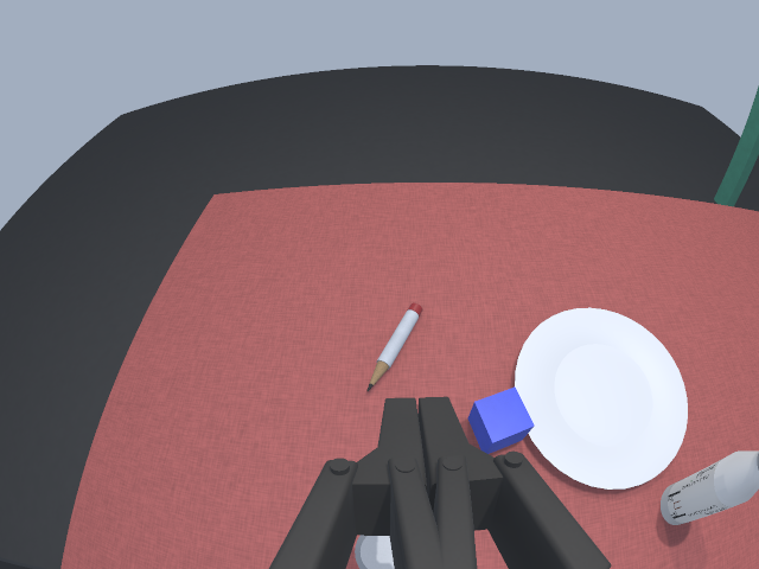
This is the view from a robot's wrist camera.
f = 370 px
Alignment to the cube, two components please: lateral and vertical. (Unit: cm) Right by 10.2 cm, down by 13.8 cm.
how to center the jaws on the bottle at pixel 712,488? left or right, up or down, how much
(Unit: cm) Right by 29.1 cm, down by 15.8 cm.
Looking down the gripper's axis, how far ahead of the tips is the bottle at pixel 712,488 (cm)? 4.6 cm.
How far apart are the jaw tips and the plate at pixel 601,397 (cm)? 36.7 cm.
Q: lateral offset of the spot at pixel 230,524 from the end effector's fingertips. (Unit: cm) Left by 16.9 cm.
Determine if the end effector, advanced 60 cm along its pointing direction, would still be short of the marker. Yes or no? No.
